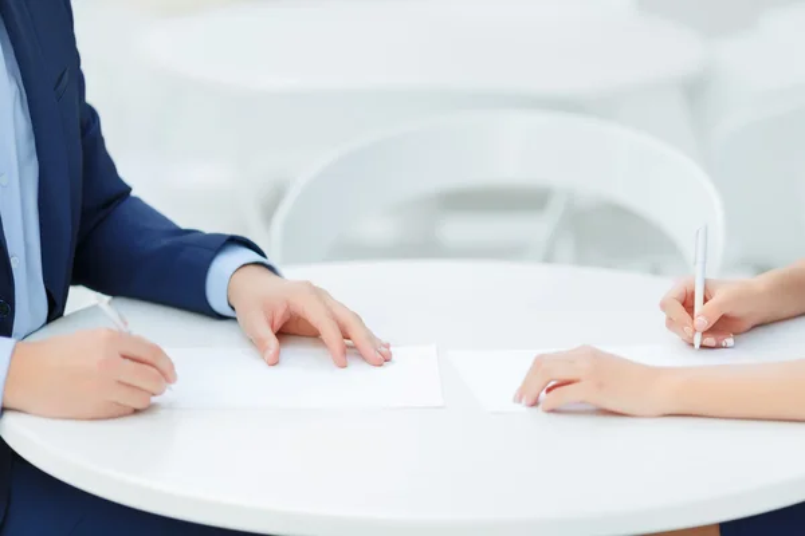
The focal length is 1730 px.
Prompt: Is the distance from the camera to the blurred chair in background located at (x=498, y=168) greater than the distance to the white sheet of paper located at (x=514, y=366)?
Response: yes

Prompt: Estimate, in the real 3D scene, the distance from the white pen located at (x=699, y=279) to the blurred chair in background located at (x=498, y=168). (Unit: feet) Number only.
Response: 2.5

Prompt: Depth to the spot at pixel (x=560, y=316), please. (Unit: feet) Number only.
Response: 5.9

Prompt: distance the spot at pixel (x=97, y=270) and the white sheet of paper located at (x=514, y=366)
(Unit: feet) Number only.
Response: 1.6

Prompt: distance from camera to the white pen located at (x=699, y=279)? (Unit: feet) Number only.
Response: 5.6

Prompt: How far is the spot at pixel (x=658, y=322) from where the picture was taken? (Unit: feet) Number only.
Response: 5.8

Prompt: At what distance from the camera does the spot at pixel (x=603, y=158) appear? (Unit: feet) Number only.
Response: 7.8

